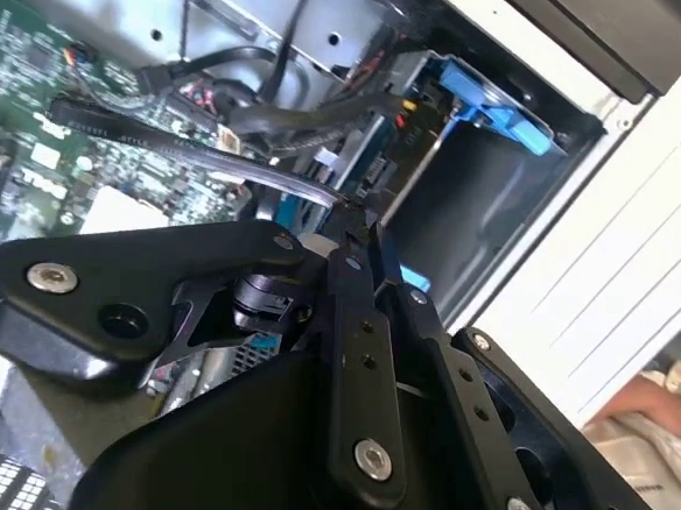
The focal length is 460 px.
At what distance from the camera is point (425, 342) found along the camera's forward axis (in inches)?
3.91

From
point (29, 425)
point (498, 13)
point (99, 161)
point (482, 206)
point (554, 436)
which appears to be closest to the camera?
point (29, 425)

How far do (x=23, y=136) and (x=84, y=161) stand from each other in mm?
38

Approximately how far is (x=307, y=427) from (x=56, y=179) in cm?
29.3

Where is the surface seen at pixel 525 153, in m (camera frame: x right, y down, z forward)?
(0.085, -0.047, 0.210)

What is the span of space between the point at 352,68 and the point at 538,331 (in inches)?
11.45

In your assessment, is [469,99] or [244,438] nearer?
[244,438]

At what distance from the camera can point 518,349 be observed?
402mm

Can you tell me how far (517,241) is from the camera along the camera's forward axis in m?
0.18

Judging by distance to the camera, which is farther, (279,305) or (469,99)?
(469,99)

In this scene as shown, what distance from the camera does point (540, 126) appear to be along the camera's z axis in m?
0.17

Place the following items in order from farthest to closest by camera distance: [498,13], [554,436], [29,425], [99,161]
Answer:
[99,161] > [498,13] > [554,436] > [29,425]

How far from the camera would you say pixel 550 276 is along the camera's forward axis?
1.233 ft

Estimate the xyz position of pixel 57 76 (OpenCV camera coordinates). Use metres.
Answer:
(-0.168, -0.106, 0.272)

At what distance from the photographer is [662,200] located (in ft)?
1.17

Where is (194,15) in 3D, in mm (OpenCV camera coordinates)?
(-88, -144, 275)

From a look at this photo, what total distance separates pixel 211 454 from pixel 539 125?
15.8 cm

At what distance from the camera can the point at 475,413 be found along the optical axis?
8.0cm

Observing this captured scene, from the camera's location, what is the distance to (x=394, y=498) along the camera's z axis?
0.06 metres

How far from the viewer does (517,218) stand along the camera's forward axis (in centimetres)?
19.0

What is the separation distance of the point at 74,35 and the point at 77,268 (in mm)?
264

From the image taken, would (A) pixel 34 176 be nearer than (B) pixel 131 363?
No

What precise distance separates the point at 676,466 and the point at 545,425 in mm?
617
